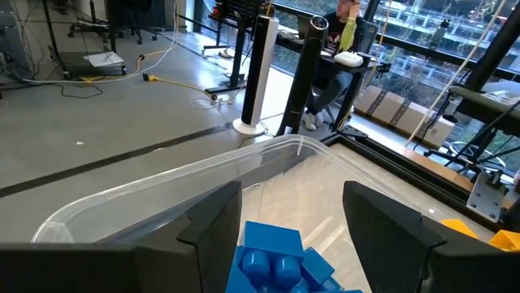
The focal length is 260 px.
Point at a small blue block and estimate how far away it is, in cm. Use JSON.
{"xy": [288, 276], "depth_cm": 25.9}
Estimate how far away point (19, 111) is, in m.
1.915
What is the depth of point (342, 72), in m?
2.098
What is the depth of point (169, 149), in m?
1.896
